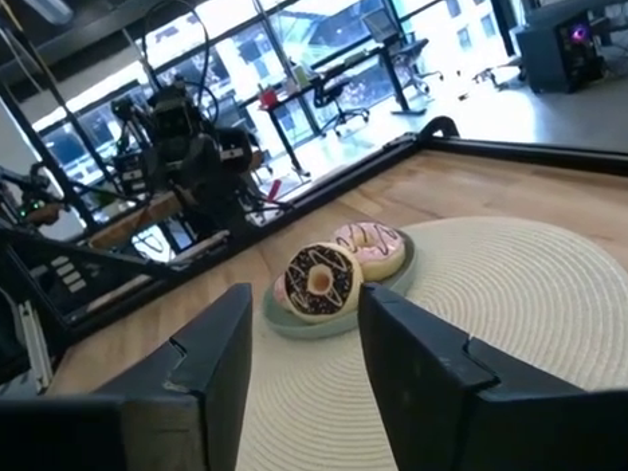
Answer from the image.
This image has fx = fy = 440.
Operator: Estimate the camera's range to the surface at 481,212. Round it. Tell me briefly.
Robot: Roughly 0.5 m.
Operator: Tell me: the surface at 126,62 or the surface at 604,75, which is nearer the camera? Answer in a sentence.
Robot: It's the surface at 604,75.
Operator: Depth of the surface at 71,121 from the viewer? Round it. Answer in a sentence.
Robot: It's 3.1 m away.
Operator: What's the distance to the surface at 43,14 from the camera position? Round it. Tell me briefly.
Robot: Roughly 3.4 m.
